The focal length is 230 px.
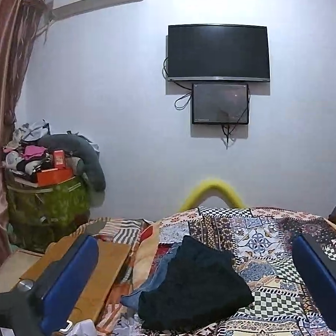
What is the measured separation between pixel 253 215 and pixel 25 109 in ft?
6.680

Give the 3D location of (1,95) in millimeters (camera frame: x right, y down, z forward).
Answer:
(-1338, -566, 1448)

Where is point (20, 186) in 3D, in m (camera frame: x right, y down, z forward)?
(-1.061, 0.125, 1.431)

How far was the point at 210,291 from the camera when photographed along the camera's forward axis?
525 millimetres

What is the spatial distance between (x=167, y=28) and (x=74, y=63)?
31.33 inches

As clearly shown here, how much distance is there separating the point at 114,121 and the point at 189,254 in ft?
4.283

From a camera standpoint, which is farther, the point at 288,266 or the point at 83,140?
the point at 83,140

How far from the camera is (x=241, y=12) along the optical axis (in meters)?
1.437

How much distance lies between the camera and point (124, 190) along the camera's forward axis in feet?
5.982

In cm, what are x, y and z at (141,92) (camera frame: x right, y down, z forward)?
(-19.9, -55.5, 166.9)

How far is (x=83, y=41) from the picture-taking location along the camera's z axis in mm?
1659

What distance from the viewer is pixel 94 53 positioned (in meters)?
1.665

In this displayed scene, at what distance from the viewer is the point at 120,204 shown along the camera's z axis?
185.0 cm

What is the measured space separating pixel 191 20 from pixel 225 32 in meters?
0.289

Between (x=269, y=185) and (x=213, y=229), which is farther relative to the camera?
(x=269, y=185)

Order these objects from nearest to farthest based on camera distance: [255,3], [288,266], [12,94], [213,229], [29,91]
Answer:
[288,266] < [213,229] < [255,3] < [12,94] < [29,91]

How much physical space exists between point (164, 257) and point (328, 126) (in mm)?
1603

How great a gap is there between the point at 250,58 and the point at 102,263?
1522 millimetres

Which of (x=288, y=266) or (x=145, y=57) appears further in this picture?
(x=145, y=57)

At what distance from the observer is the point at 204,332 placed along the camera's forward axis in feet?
1.352

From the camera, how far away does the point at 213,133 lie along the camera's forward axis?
1.647 metres

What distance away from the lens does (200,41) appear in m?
1.467

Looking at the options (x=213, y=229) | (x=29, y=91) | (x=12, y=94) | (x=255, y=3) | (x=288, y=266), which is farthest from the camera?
(x=29, y=91)
